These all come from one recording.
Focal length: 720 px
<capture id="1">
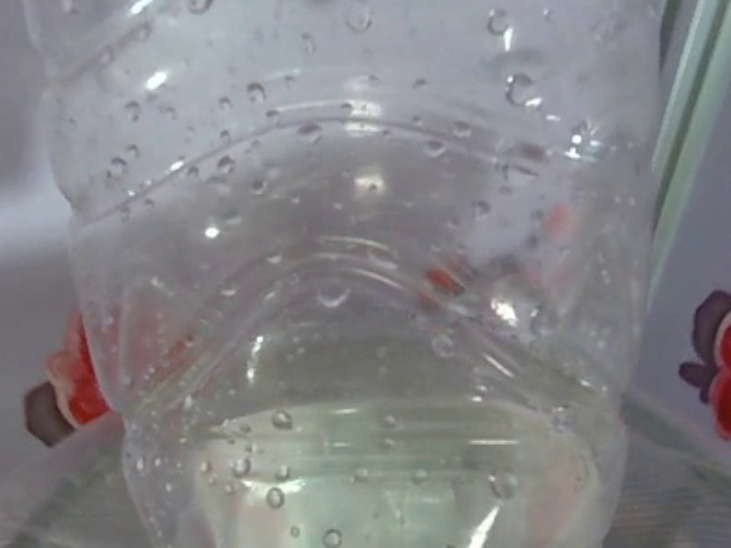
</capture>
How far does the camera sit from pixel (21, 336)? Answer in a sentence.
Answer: From the viewpoint of this photo, pixel (21, 336) is 31.3 cm away.
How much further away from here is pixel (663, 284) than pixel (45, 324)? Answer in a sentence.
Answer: Pixel (663, 284) is farther from the camera than pixel (45, 324) by 10.3 cm.
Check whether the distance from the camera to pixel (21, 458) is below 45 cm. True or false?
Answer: true
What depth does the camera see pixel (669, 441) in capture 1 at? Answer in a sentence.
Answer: From the look of it, pixel (669, 441) in capture 1 is 24.7 cm from the camera.
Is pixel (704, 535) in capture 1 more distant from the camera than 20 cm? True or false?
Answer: true
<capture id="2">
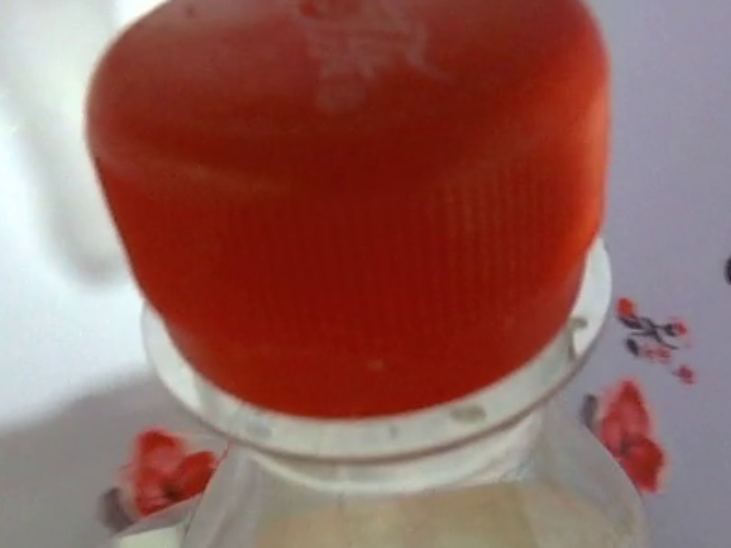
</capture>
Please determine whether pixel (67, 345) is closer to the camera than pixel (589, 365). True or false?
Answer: true
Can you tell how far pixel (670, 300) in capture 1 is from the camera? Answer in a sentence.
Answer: Looking through the camera, pixel (670, 300) in capture 1 is about 41.5 cm away.
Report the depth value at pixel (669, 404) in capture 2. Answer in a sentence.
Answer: The distance between the camera and pixel (669, 404) in capture 2 comes out to 43.0 cm.
